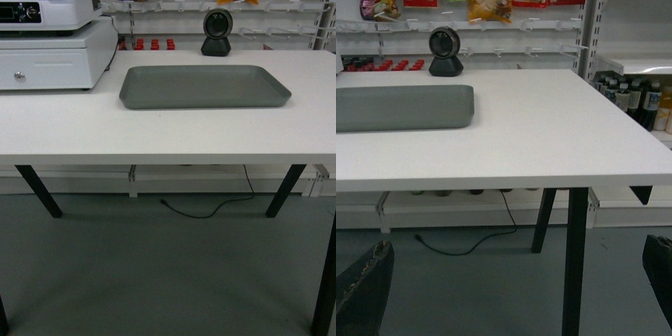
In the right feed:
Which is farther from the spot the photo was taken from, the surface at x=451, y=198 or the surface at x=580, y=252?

the surface at x=451, y=198

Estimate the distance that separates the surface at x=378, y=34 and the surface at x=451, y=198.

~82 cm

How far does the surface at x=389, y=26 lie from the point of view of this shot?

~137 cm

